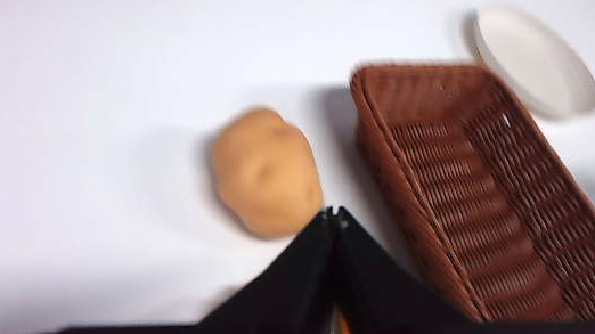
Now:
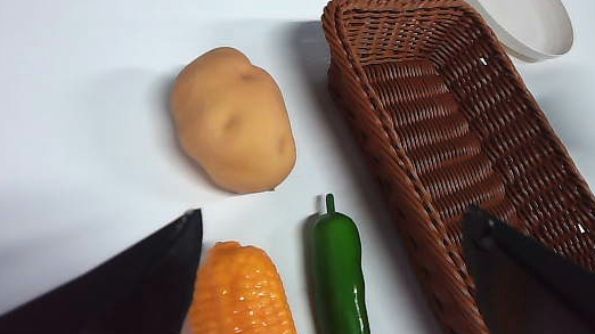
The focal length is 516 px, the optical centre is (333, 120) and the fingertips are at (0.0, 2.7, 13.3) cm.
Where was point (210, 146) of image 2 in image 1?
[244, 194]
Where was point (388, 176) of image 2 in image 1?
[412, 225]
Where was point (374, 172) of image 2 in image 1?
[399, 223]
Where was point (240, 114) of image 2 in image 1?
[272, 165]
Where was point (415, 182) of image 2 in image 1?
[437, 230]
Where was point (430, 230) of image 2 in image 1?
[452, 276]
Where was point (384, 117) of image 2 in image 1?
[407, 170]
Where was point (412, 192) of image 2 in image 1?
[434, 239]
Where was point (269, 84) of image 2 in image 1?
[300, 139]
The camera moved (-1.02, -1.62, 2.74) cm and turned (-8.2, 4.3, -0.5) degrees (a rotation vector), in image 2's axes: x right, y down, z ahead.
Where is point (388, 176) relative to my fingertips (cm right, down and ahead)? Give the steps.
In image 1: (412, 225)
Lens distortion: small
Corrected for the turn = (412, 225) rotated by (8.2, -4.3, 0.5) degrees = (371, 150)
Disparity in y = 150 − 176 = -26 px
Pixels from centre = 150 − 120 = 30 px
Depth = (focal length × move down − pixels from centre × move ahead) ÷ disparity = (516 × (-1.62) − 30 × 2.74) ÷ (-26) = (-835.92 − 82.2) ÷ (-26) = -918.12 ÷ (-26) = 35.3 cm
Right of the camera = (x − centre x) × depth ÷ focal length = (388 − 333) × 35.3 ÷ 516 = 3.8 cm
Down from the camera = (y − centre y) × depth ÷ focal length = (176 − 120) × 35.3 ÷ 516 = 3.8 cm
Offset = (right, down, depth) − fingertips = (3.8, 3.8, 35.3) − (0.0, 2.7, 13.3) = (3.8, 1.1, 22.0) cm
Between the fingers? no
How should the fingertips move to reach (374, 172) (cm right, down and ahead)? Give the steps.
In image 1: (399, 223)
Lens distortion: small
Corrected for the turn = (399, 223) rotated by (8.2, -4.3, 0.5) degrees = (358, 148)
Disparity in y = 148 − 172 = -24 px
Pixels from centre = 148 − 120 = 28 px
Depth = (focal length × move down − pixels from centre × move ahead) ÷ disparity = (516 × (-1.62) − 28 × 2.74) ÷ (-24) = (-835.92 − 76.72) ÷ (-24) = -912.64 ÷ (-24) = 38.0 cm
Right of the camera = (x − centre x) × depth ÷ focal length = (374 − 333) × 38.0 ÷ 516 = 3.0 cm
Down from the camera = (y − centre y) × depth ÷ focal length = (172 − 120) × 38.0 ÷ 516 = 3.8 cm
Offset = (right, down, depth) − fingertips = (3.0, 3.8, 38.0) − (0.0, 2.7, 13.3) = (3.0, 1.1, 24.7) cm
Between the fingers? no
